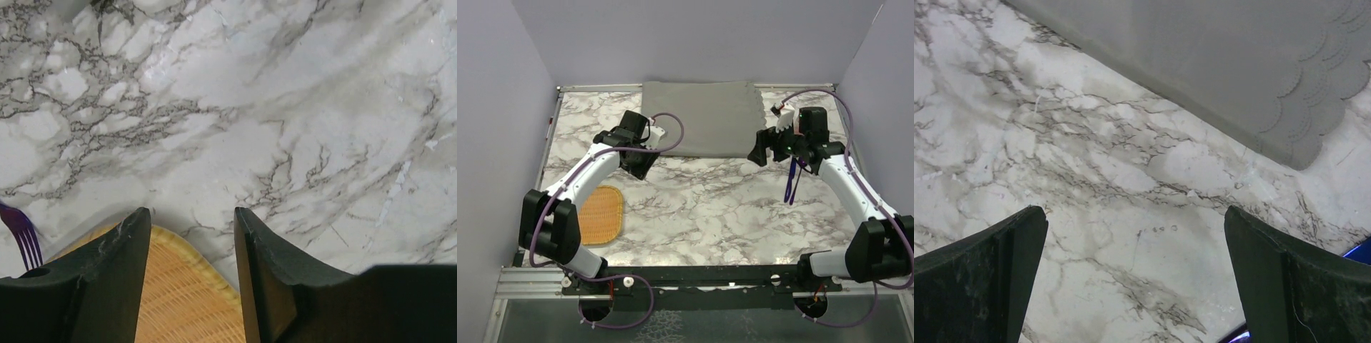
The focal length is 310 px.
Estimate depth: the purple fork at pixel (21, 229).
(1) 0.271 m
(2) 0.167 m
1
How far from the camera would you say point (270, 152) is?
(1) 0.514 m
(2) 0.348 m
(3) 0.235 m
3
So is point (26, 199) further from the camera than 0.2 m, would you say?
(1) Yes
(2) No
1
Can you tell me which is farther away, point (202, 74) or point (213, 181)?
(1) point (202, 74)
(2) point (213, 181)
2
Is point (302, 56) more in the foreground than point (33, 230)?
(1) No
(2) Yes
2
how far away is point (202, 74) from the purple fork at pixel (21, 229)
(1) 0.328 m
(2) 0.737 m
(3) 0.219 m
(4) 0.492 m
3
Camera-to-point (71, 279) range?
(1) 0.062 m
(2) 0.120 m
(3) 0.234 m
1
